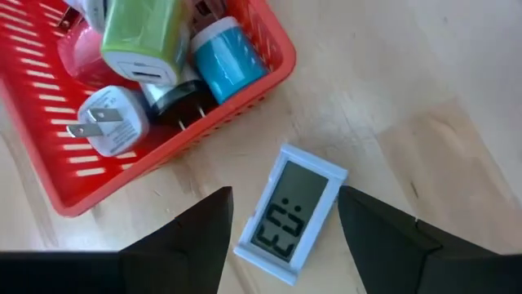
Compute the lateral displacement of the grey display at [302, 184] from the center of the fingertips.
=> I need to move sideways to line up with the grey display, and the move is 0.8 centimeters right.
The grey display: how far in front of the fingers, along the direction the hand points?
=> Counting only the direction the gripper points, the grey display is ahead of the jaw tips by 1.3 centimeters.
